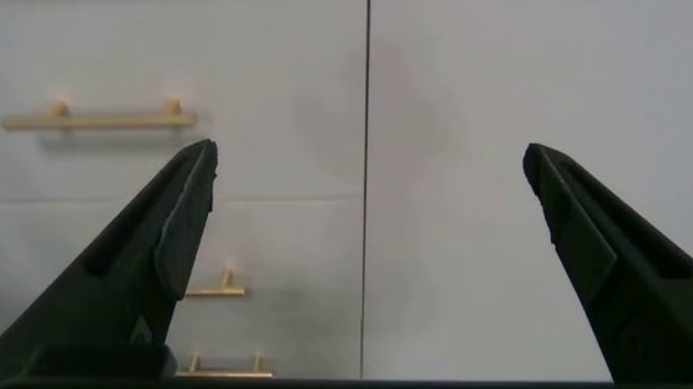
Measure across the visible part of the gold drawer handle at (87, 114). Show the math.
True span ≈ 13.5 cm
Endpoints: (2, 116), (193, 112)
Span in the image = √((193 - 2)² + (116 - 112)²) = 191 px
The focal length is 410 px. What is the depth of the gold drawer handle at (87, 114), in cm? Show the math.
Distance from the camera = focal length × true span / span in the image = 410 × 13.5 / 191 = 29.0 cm
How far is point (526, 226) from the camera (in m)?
0.423
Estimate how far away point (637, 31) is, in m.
0.275
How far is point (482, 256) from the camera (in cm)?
45.7
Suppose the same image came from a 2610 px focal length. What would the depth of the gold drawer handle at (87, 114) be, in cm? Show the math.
Distance from the camera = focal length × true span / span in the image = 2610 × 13.5 / 191 = 184.5 cm
